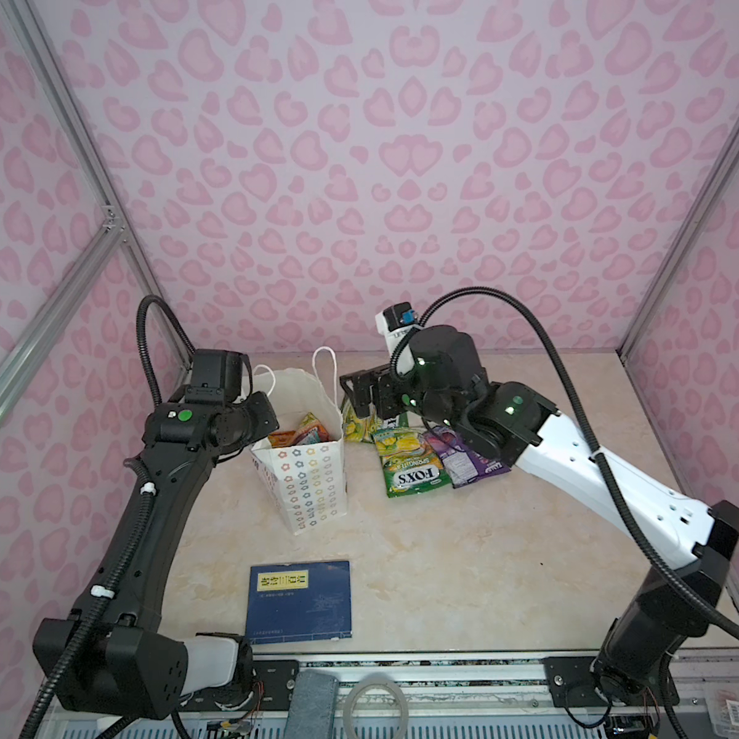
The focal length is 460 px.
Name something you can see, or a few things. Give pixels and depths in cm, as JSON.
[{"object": "dark blue booklet", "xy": [309, 592], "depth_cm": 84.1}]
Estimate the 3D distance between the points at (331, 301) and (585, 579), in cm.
81.5
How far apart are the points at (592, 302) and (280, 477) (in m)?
0.879
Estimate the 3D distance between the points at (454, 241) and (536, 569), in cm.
70.3
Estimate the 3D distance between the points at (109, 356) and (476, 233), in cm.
81.8
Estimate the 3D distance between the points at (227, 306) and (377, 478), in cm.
56.3
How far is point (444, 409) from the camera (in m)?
0.539
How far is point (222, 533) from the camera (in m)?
0.916
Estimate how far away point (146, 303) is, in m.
0.566
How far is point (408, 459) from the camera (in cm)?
99.1
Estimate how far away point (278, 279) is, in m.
1.083
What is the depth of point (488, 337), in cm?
123.7
